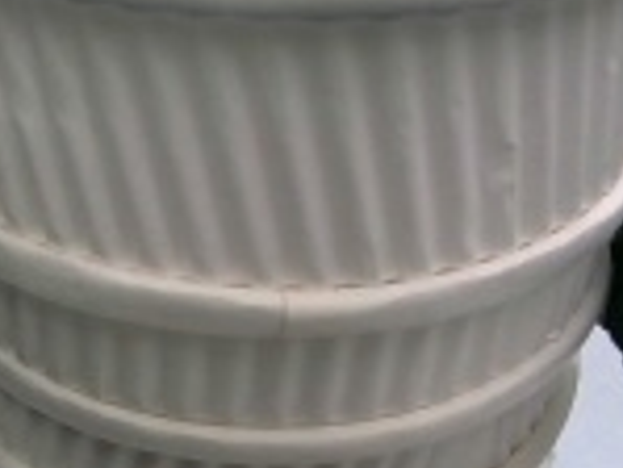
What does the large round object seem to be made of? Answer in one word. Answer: Plastic
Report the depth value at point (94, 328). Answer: 2.6 inches.
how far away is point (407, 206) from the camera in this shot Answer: 2.5 inches.
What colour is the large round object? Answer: Off-white or light grey
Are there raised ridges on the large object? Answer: Yes, its surface has raised ridges.
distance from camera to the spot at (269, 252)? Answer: 2.4 inches.
